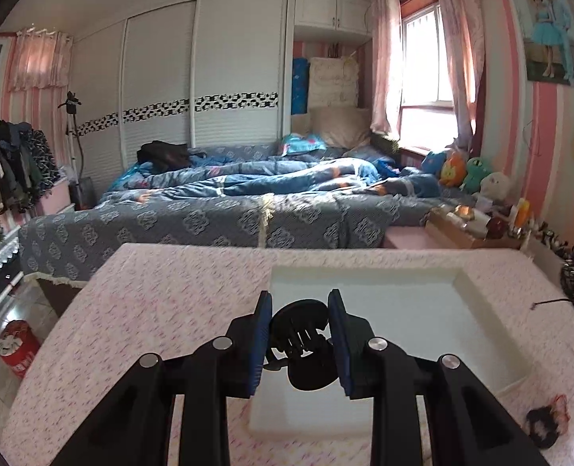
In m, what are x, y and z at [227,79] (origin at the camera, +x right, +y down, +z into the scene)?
(-0.654, -1.628, 2.191)

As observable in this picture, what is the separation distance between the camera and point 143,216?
69.8 centimetres

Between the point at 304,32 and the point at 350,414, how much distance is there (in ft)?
10.14

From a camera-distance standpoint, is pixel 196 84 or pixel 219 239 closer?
pixel 219 239

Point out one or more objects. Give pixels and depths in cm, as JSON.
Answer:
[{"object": "pink-flecked tablecloth", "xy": [160, 287], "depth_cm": 34.4}]

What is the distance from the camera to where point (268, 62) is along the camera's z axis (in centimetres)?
213.2

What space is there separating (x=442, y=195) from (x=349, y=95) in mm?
1917

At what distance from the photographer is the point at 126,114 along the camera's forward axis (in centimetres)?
221.8

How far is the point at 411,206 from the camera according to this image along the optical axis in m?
0.76

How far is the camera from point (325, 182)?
1.33m

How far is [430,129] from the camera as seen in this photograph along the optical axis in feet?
5.45

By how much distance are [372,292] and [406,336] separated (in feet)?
0.30

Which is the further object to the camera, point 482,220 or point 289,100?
point 289,100

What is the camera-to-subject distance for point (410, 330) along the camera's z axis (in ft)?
0.90

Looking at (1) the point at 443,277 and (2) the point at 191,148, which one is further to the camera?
(2) the point at 191,148

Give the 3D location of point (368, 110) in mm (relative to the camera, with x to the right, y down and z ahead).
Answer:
(861, -1326, 2303)

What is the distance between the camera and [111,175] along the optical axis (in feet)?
8.22

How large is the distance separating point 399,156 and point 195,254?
197.5 centimetres
